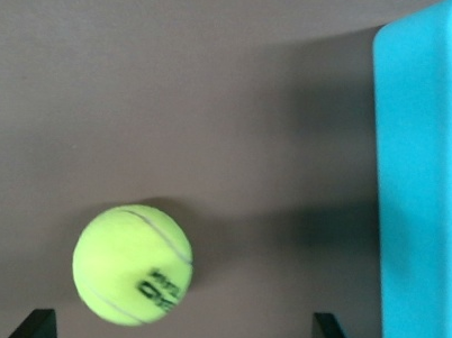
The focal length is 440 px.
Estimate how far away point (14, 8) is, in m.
0.247
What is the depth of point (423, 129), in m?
0.192
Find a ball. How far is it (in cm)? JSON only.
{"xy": [133, 264], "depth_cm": 21.3}
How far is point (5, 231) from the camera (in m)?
0.279
